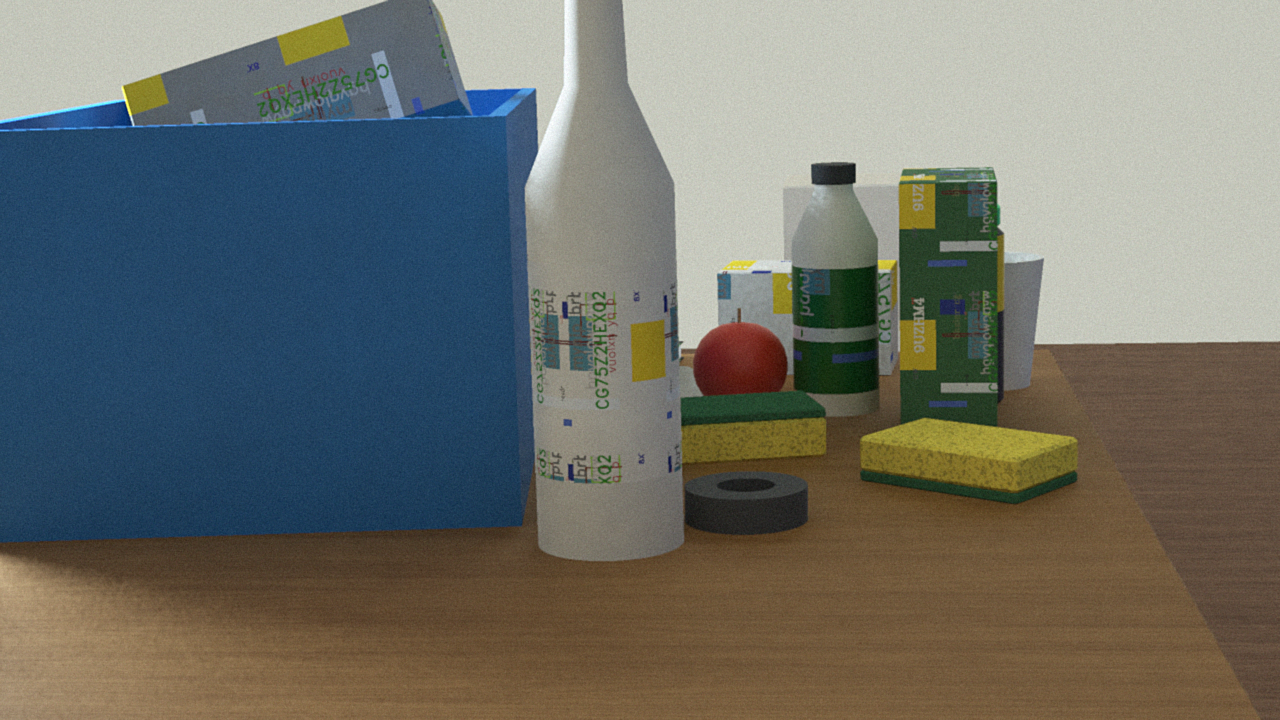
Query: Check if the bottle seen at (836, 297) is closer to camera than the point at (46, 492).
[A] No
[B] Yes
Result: A
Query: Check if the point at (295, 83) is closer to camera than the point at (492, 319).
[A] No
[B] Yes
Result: A
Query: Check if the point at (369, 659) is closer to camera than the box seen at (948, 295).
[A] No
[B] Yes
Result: B
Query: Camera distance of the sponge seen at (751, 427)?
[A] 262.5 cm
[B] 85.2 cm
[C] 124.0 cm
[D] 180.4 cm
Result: C
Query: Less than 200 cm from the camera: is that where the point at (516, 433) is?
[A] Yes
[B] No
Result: A
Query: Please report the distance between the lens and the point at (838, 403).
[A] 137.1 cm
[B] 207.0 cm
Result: A
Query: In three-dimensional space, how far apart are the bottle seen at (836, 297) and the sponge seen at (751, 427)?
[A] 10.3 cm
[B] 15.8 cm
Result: B
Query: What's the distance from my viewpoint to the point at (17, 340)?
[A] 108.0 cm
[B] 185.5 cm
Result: A
